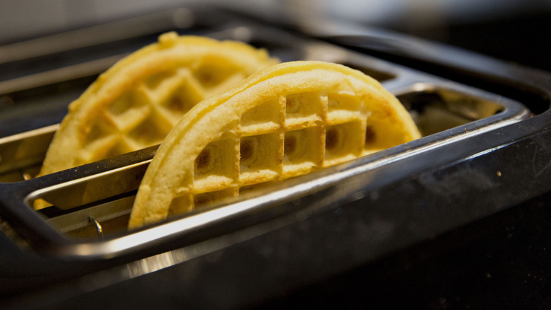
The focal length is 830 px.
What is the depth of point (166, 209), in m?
0.256
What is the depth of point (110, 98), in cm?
31.6
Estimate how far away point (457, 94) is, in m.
0.338
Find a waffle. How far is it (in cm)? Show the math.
Location: (268, 136)
Edge pixels: (141, 182), (389, 93)
Size in pixels = sqrt((389 - 141)^2 + (182 - 93)^2) = 263 px
True size ≈ 8.7 cm
Depth = focal length * true size / size in pixels = 830 * 8.7 / 263 = 27.5 cm
